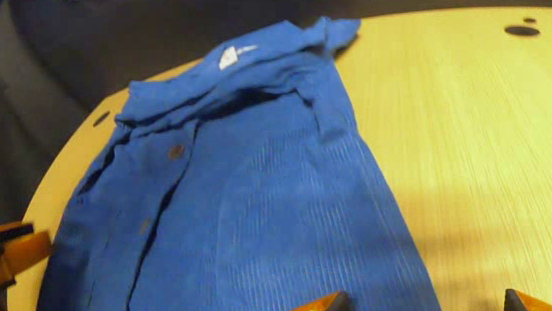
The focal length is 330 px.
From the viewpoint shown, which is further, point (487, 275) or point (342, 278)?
point (342, 278)

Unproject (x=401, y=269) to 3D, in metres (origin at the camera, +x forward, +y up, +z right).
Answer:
(0.149, -0.069, 0.063)

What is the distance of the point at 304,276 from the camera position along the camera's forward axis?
173 millimetres

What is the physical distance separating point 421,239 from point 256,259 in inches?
4.14

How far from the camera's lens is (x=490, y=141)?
19.4 cm

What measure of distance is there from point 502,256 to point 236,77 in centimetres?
32.3

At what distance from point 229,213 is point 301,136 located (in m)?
0.098

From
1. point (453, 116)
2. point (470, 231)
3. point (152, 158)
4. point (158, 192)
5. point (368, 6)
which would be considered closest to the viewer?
point (470, 231)

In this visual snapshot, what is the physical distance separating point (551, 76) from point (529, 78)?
0.090 ft

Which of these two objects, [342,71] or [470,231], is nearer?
[470,231]

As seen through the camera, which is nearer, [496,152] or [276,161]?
[496,152]

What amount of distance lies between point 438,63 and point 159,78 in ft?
2.108

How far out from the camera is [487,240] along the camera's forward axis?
0.461ft

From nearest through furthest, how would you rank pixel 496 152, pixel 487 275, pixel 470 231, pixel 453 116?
pixel 487 275 < pixel 470 231 < pixel 496 152 < pixel 453 116

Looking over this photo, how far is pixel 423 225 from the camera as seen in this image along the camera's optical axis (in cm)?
16.8

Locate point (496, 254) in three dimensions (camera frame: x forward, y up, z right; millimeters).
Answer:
(131, -61, 113)

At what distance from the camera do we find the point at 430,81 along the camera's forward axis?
0.940 ft

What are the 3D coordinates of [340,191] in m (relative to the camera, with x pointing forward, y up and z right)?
(0.209, -0.027, 0.043)

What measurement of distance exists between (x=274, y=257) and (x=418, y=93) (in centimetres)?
21.3

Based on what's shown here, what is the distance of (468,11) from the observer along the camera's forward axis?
1.425 ft

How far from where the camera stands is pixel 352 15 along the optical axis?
1.752ft

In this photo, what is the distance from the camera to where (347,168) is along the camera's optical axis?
0.220 meters

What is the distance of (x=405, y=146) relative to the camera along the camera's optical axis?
228 mm
